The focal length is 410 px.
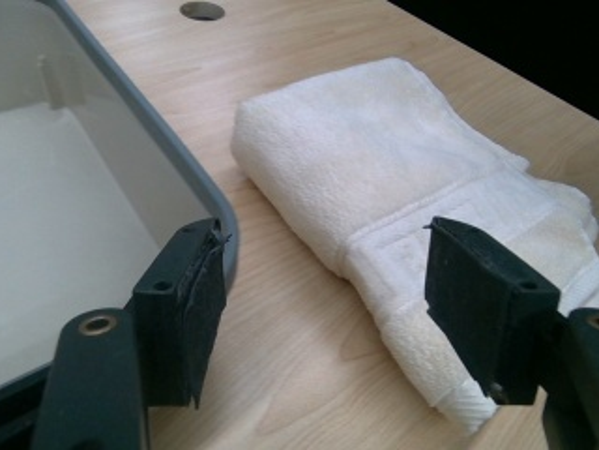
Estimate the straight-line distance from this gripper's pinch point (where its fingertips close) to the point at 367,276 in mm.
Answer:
94

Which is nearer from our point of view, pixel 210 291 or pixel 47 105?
pixel 210 291

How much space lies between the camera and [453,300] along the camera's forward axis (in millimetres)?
91

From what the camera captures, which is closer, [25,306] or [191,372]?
[191,372]

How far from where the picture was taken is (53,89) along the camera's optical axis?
0.29 metres

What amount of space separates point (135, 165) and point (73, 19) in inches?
3.60

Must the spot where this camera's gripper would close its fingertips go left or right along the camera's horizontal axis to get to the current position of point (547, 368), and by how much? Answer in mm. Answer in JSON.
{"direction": "right", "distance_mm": 37}

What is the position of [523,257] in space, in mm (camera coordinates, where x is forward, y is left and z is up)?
(229, -124, -18)

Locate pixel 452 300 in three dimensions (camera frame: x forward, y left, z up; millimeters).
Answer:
(91, -34, -17)

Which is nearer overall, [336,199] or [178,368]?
[178,368]

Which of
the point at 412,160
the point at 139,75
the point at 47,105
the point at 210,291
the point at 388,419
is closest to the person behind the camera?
the point at 210,291

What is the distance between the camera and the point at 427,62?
1.468 ft

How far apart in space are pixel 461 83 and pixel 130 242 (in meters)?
0.37

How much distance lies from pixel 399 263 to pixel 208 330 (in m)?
0.14

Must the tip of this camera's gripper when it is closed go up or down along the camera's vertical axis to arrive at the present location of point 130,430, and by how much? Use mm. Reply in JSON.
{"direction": "down", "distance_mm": 17}

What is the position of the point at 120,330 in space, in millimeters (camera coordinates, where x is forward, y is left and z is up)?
(64, 29, -17)

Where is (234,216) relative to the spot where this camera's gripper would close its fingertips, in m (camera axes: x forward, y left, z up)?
(0.032, 0.029, 0.011)

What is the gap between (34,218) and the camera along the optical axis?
0.23m

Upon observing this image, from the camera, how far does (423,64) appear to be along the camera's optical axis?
1.458 feet

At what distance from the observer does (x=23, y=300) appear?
202mm

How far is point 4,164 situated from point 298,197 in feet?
0.64

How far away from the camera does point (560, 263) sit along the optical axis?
9.33 inches

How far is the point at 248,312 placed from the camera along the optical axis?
8.74 inches

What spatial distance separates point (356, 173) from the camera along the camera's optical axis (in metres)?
0.23

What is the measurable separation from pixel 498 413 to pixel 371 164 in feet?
0.47

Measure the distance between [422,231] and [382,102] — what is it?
0.12 meters

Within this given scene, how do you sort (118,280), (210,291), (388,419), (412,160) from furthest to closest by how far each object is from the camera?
(412,160) → (118,280) → (388,419) → (210,291)
